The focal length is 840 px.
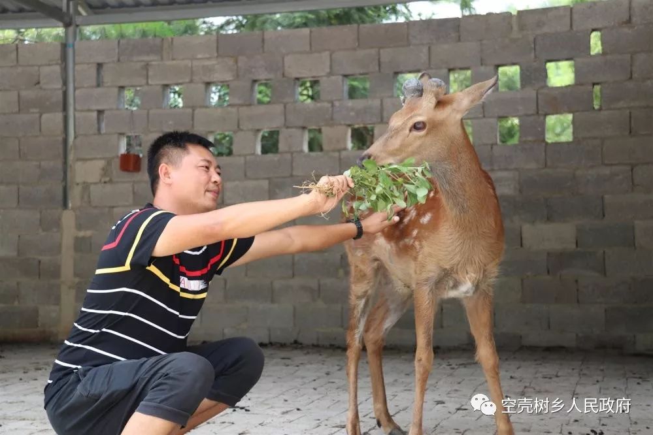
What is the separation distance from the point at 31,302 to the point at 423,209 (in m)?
5.94

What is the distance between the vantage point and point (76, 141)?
30.0 feet

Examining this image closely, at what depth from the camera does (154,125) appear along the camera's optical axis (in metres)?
8.91

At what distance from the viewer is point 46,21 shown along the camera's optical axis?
965 centimetres

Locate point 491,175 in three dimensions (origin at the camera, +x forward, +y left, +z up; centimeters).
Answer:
(795, -157, 40)

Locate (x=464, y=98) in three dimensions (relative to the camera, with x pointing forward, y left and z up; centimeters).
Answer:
(439, -72, 62)

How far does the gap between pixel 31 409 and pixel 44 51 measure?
497 cm

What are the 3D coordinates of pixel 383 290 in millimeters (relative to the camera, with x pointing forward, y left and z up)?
(5211, -354, -457)

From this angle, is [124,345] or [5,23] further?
[5,23]

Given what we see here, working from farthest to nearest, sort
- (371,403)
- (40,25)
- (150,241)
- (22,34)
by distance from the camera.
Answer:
(22,34), (40,25), (371,403), (150,241)

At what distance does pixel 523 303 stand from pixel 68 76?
17.7ft

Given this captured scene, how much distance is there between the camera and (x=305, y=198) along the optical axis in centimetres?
319

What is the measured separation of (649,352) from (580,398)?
2216mm

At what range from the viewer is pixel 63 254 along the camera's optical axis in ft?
29.9

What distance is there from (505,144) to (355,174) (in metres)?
4.32

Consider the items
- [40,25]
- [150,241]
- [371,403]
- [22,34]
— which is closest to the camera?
[150,241]

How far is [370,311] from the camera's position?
515 cm

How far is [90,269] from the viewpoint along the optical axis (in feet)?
29.6

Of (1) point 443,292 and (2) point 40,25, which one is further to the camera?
(2) point 40,25

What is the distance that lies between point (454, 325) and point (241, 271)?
2248 mm

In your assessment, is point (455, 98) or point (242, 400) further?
point (242, 400)

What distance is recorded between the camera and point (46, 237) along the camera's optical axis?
30.0ft

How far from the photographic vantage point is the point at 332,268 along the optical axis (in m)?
8.39
